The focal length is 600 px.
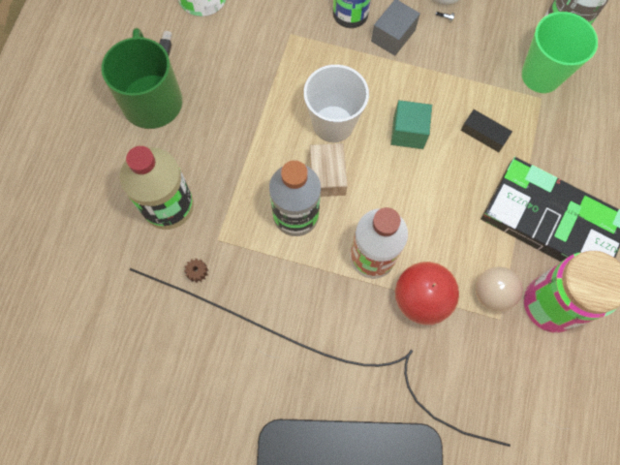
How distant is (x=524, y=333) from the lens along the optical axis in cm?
76.3

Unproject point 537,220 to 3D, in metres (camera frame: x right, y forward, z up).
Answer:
(0.298, 0.780, 0.016)

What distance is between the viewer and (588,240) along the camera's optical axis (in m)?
0.772

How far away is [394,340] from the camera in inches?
29.86

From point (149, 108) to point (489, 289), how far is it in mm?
496

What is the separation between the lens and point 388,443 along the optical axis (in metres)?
0.710

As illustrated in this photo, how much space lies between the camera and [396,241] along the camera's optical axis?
676mm

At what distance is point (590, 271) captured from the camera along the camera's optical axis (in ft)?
2.137

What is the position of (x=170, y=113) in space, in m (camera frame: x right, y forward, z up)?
(-0.193, 0.837, 0.165)

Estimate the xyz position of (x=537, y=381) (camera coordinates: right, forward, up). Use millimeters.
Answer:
(284, 744, -186)

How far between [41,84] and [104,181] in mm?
184

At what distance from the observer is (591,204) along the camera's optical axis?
2.585 feet

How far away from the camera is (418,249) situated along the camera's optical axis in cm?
79.4

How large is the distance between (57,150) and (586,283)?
0.698 metres

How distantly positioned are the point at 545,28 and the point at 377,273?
1.382ft

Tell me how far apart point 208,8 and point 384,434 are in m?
0.646

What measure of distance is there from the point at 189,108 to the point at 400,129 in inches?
11.89

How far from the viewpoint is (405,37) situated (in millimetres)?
875
